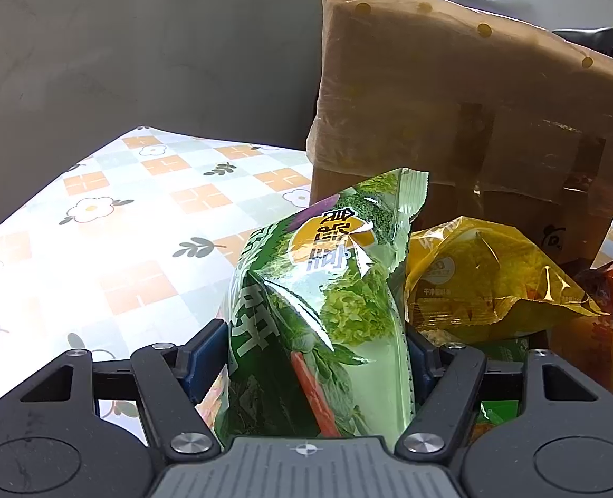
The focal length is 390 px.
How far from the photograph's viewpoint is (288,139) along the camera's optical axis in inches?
62.07

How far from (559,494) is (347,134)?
11.77 inches

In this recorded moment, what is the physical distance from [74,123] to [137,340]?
0.962 metres

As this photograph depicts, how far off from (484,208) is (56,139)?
1.086 m

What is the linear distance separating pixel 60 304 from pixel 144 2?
39.54 inches

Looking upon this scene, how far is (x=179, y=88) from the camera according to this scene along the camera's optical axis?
44.97 inches

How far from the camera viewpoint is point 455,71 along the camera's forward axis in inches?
10.55

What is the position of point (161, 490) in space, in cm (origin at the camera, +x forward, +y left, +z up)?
(5.0, 2.2, -3.7)

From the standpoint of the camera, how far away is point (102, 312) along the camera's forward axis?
286 millimetres

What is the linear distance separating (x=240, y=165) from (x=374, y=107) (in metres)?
0.277

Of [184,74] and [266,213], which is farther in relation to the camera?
[184,74]

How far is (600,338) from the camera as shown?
19.3 cm

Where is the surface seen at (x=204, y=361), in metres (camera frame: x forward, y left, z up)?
(0.109, 0.029, -0.032)

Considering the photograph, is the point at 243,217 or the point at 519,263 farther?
the point at 243,217

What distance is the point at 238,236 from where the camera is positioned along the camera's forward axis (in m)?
0.389

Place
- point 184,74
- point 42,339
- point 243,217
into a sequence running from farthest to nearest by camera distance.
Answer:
point 184,74, point 243,217, point 42,339

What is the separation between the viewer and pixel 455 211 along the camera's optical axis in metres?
0.323

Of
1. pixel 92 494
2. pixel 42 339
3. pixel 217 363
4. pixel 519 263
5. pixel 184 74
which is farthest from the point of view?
pixel 184 74

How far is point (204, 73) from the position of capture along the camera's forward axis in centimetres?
117.6

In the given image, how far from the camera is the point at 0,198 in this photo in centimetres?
88.9

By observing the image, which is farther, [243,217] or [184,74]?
[184,74]

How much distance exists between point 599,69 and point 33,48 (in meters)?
1.147

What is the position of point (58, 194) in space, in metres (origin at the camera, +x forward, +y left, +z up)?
(0.430, 0.308, 0.065)
